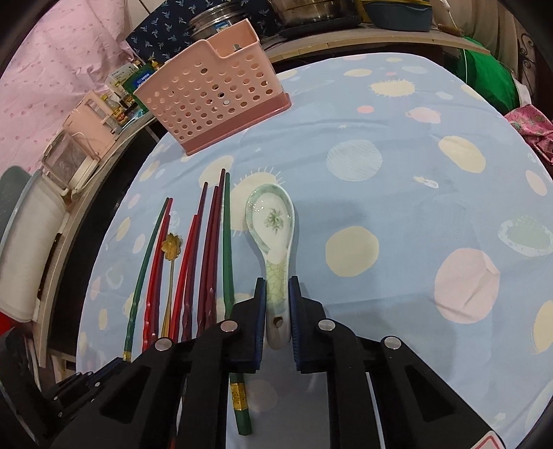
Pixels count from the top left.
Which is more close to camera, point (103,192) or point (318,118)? Point (318,118)
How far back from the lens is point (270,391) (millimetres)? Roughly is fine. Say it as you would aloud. One hundred three millimetres
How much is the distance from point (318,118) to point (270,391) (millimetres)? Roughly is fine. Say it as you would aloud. Two hundred fifty-four millimetres
